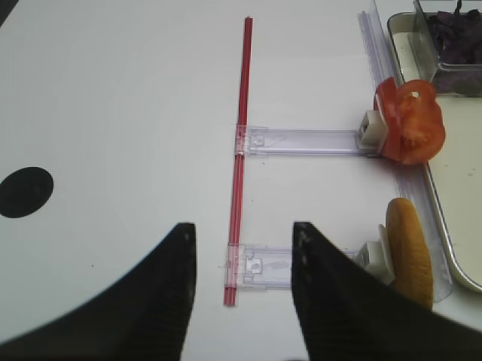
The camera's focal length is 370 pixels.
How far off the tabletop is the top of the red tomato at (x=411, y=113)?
5.6 cm.
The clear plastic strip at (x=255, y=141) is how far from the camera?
41.0 cm.
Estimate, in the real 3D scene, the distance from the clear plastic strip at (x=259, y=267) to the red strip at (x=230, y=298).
3.7 cm.
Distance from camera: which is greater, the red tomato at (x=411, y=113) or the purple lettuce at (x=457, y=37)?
The purple lettuce.
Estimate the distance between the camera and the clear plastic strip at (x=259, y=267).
33.2 cm.
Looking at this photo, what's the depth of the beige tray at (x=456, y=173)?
37.7 cm.
